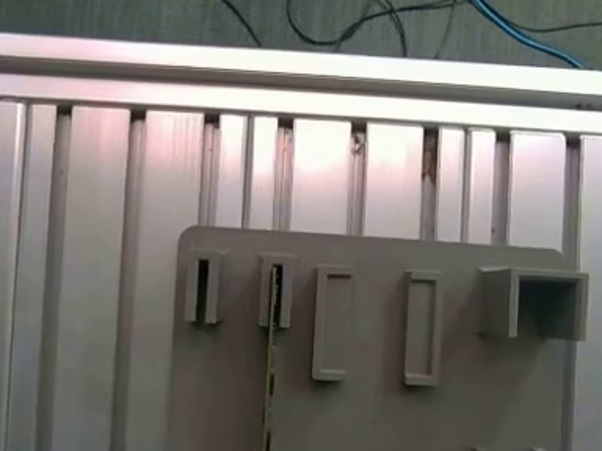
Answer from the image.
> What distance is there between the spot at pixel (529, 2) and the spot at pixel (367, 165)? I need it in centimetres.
107.7 centimetres
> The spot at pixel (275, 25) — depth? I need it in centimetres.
121.9 centimetres
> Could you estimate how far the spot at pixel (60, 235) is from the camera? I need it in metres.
0.331 metres
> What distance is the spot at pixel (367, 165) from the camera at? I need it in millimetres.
341 millimetres
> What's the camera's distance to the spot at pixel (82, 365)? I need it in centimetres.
32.1 centimetres
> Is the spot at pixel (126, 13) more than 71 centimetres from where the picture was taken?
yep
